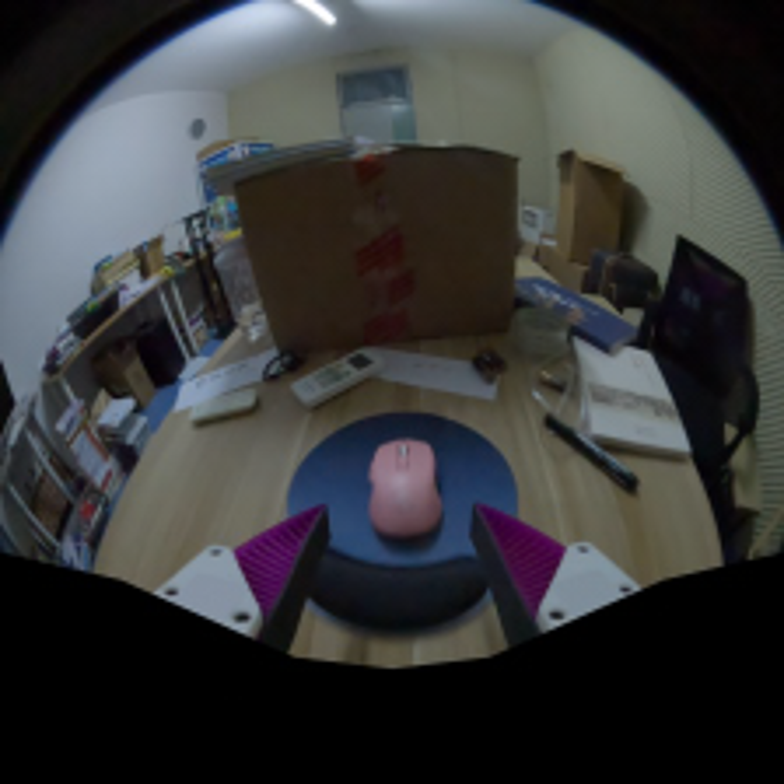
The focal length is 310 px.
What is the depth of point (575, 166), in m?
1.213
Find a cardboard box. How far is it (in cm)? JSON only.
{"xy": [407, 243], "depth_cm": 40.8}
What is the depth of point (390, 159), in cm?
32.6
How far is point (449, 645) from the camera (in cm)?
17.1
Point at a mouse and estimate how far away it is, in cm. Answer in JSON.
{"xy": [404, 498], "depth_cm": 24.8}
